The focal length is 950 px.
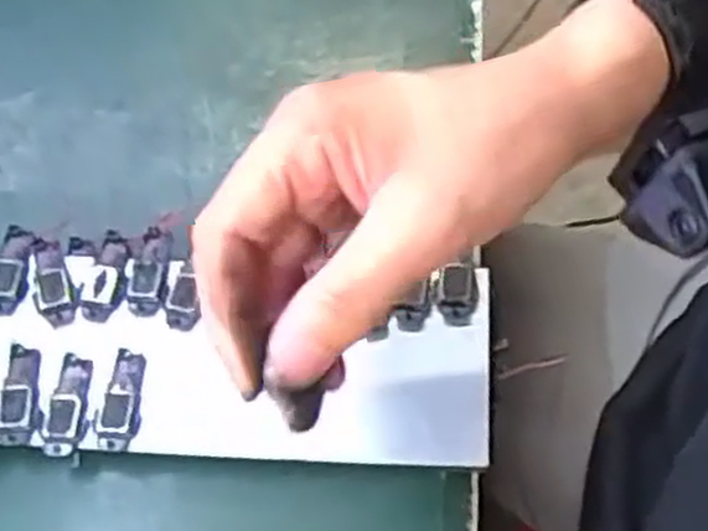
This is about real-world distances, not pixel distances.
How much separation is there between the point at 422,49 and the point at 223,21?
0.10 m

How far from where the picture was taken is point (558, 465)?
54.8 centimetres

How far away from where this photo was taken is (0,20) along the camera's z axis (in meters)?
0.47

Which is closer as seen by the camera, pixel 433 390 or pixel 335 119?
pixel 335 119

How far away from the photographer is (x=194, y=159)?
0.44 meters

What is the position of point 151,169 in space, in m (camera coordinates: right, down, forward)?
(-0.094, -0.045, 0.441)

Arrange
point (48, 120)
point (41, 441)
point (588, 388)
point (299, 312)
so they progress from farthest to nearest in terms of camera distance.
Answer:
point (588, 388) > point (48, 120) > point (41, 441) > point (299, 312)

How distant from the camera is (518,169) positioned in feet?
0.87

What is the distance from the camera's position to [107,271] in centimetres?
38.1

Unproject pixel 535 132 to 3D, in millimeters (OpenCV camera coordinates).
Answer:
(51, -38, 266)

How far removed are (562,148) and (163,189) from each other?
0.22 metres

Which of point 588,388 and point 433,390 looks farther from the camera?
point 588,388

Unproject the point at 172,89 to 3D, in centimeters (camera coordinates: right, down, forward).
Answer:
(-8.7, -8.4, 45.5)

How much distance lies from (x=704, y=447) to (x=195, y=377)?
0.18 meters

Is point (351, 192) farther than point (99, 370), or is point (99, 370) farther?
point (99, 370)

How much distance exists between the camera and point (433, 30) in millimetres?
469

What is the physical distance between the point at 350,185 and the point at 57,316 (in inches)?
6.51

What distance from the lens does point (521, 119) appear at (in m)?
0.26

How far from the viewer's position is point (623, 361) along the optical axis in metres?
0.52

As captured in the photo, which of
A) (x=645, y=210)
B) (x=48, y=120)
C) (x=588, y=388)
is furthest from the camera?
(x=588, y=388)

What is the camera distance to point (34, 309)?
37.8cm

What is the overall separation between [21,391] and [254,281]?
0.14 m

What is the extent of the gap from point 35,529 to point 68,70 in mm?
219
